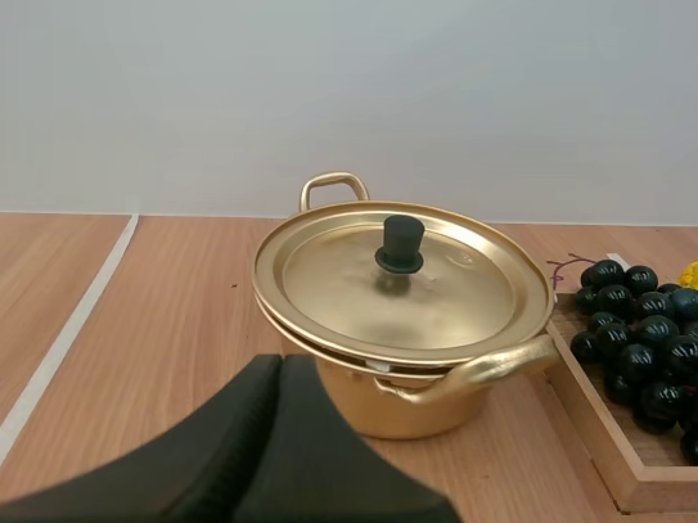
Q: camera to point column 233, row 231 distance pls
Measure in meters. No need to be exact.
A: 0.46 m
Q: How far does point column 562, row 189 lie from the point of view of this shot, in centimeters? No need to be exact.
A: 50 cm
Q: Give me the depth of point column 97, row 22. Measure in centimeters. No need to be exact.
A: 39 cm
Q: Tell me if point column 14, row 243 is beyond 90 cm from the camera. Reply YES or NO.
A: NO
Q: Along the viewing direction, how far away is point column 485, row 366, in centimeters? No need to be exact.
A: 20 cm
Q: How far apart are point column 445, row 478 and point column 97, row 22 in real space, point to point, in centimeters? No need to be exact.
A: 41 cm
